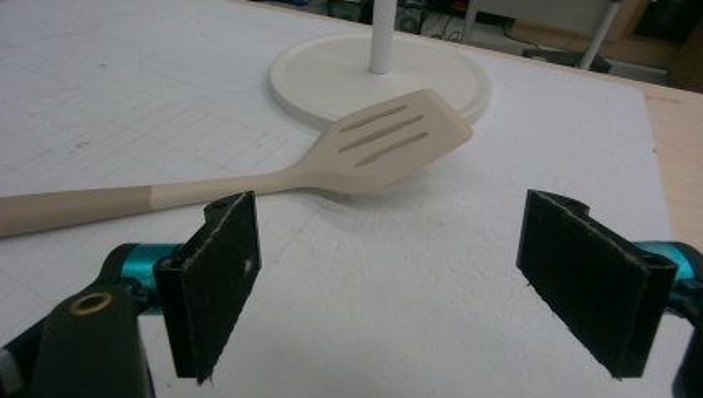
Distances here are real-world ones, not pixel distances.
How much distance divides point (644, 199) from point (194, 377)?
27.6 cm

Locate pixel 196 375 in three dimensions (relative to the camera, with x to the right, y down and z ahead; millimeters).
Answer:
(-30, 34, 69)

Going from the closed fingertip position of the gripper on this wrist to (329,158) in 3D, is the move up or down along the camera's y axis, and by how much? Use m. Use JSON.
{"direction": "up", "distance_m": 0.031}

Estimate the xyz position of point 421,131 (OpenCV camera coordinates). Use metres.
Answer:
(0.042, -0.040, 0.214)

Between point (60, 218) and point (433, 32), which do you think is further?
point (433, 32)

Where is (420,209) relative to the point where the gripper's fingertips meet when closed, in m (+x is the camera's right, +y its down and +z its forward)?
(0.033, 0.000, 0.108)

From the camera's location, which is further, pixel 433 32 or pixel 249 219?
pixel 433 32

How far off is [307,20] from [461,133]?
0.360 meters

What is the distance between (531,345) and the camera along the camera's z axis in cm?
15.9

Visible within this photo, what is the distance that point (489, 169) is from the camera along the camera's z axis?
25.1 centimetres

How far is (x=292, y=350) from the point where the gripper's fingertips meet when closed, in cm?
8.0

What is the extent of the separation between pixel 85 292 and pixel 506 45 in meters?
2.539

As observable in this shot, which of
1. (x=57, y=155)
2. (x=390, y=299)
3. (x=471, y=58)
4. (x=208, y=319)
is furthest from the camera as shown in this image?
(x=471, y=58)

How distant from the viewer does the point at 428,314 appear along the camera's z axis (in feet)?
0.554

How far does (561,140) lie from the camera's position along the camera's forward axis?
282 millimetres

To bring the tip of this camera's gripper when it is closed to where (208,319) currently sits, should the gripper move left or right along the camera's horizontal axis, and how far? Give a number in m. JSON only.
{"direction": "left", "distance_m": 0.038}

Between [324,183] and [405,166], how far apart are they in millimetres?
50

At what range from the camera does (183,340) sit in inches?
2.65

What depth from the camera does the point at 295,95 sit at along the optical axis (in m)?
0.298

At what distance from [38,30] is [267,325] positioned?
494 millimetres

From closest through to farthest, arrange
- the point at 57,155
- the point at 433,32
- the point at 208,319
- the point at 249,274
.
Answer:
the point at 208,319 < the point at 249,274 < the point at 57,155 < the point at 433,32

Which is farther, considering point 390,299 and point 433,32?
point 433,32

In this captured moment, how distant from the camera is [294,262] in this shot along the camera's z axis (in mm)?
189

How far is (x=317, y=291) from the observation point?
17.6cm

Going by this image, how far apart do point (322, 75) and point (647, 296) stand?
12.03 inches

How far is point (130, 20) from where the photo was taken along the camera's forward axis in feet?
1.521

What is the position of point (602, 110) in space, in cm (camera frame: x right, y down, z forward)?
(22.4, -7.9, 31.9)
